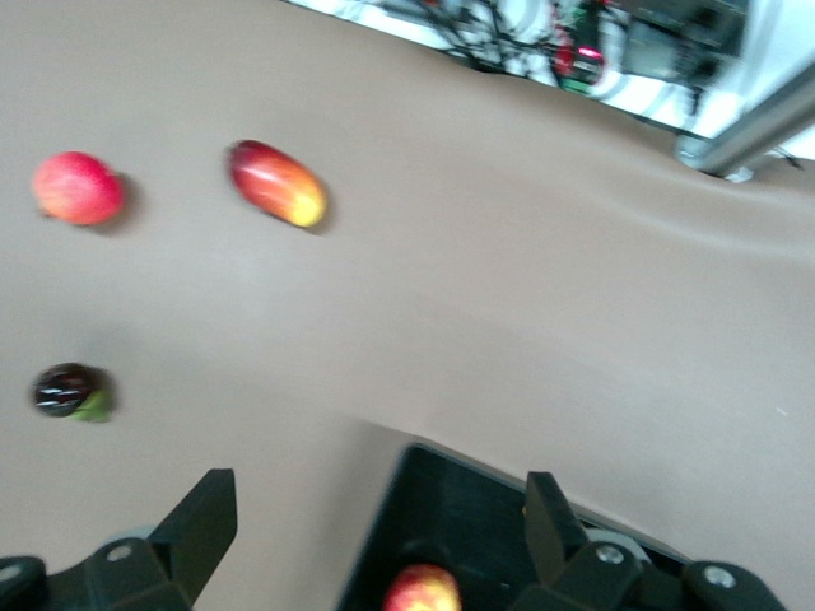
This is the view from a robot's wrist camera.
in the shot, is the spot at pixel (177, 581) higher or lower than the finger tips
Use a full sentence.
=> In the shot, the spot at pixel (177, 581) appears lower than the finger tips.
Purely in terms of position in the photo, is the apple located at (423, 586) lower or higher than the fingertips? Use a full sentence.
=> The apple located at (423, 586) is lower in the photo.
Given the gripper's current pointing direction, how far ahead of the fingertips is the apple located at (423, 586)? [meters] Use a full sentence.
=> Looking down the gripper's axis, the fingertips are behind the apple located at (423, 586) by 0.286 m.
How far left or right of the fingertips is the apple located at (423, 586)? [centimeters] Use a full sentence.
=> Taken left-right from the claw, the apple located at (423, 586) is located 2.1 cm right.
